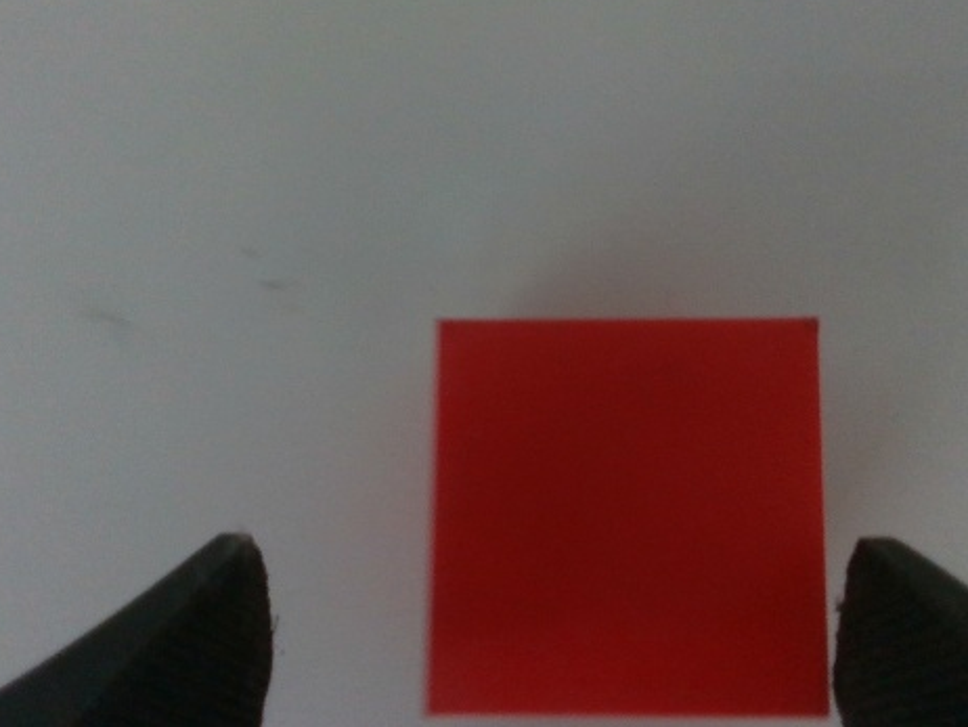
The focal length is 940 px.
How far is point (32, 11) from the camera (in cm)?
18.2
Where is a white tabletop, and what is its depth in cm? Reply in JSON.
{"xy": [147, 223], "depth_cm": 17.5}
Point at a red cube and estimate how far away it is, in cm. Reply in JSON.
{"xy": [625, 512], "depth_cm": 12.0}
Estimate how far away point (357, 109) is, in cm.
17.6
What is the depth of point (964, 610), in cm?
9.6
